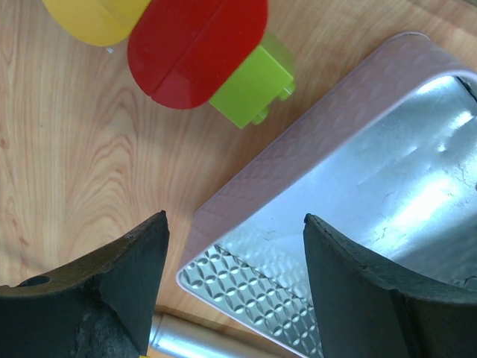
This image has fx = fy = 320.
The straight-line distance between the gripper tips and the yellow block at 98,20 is 3.9 inches.
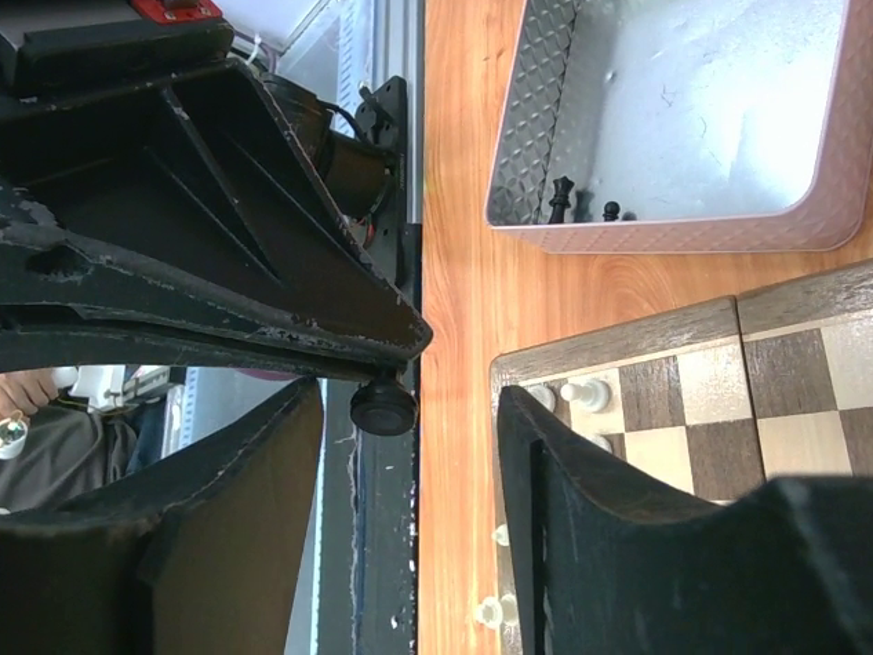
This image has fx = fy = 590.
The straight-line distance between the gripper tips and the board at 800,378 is 6.3 inches.
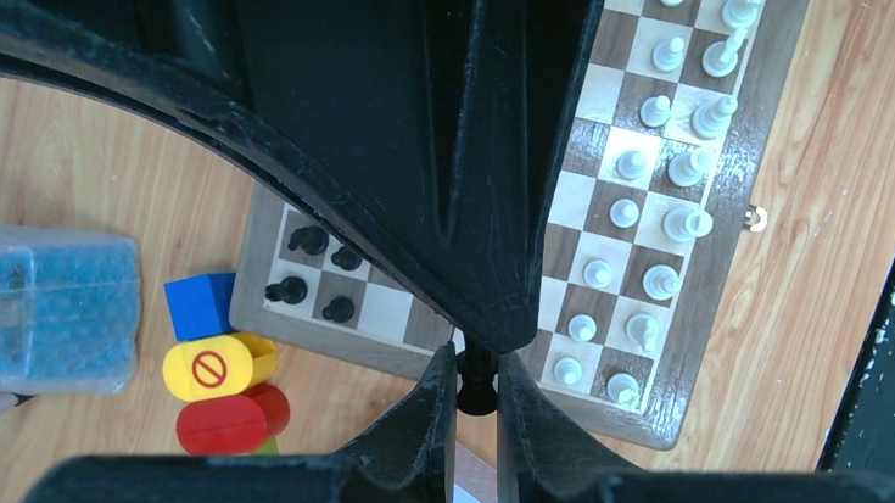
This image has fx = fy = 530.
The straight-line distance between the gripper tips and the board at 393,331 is 7.1 inches.
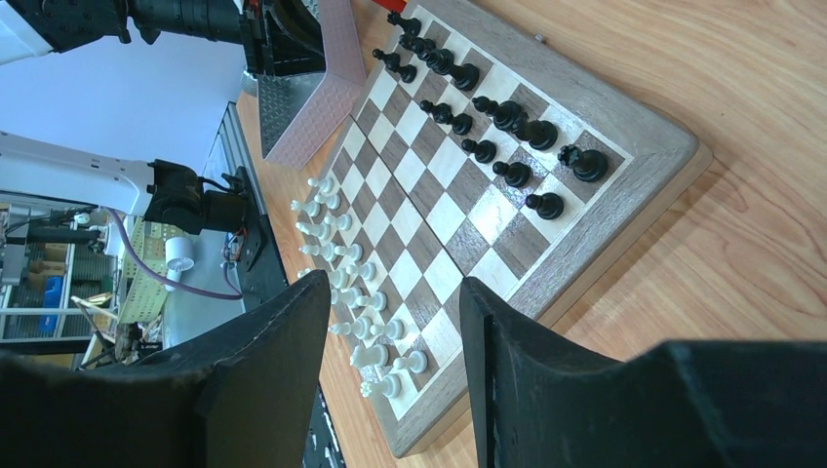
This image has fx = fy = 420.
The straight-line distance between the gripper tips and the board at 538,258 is 4.9 inches.
